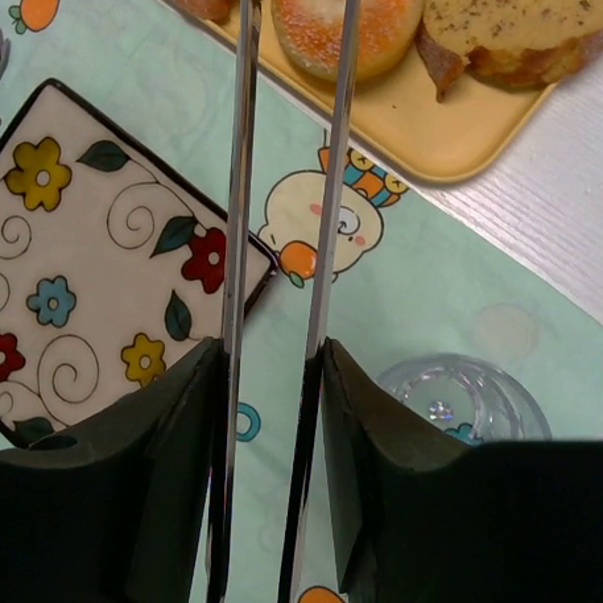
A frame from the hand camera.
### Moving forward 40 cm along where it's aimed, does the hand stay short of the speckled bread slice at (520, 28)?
No.

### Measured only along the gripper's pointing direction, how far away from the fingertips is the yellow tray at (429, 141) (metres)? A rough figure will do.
0.17 m.

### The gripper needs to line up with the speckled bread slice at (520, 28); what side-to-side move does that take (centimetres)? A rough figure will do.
Right: 12 cm.

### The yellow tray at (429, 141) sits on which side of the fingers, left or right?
Right.

